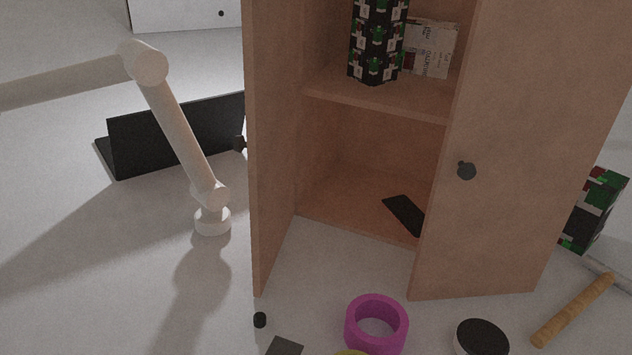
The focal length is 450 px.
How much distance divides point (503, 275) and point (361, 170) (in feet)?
1.520

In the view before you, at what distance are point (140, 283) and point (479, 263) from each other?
625 mm

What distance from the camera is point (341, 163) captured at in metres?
1.195

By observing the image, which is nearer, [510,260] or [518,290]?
[510,260]

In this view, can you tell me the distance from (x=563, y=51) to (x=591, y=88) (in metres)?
0.082

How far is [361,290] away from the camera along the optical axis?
2.790 ft

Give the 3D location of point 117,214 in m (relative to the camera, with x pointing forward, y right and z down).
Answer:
(0.998, -0.445, 0.083)

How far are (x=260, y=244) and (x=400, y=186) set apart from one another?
0.485 metres

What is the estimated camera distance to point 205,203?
89.5cm

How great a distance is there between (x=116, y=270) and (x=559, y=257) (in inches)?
35.93

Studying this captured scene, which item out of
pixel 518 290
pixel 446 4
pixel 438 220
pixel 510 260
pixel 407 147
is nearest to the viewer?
pixel 438 220

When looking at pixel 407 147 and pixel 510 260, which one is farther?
pixel 407 147

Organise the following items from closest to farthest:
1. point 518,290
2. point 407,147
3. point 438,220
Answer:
point 438,220 < point 518,290 < point 407,147

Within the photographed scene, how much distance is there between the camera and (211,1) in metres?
2.101

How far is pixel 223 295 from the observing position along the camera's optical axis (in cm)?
82.4

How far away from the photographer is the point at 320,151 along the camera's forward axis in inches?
41.95

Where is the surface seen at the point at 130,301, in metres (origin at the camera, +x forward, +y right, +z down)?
(0.801, -0.333, 0.224)

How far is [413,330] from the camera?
0.780 m

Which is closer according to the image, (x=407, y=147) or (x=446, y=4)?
(x=446, y=4)

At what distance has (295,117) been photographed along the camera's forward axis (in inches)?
34.28

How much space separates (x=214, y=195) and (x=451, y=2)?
62.1cm

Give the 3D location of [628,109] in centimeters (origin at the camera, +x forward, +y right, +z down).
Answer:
(163.0, 114.5, -24.9)

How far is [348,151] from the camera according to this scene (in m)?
1.186
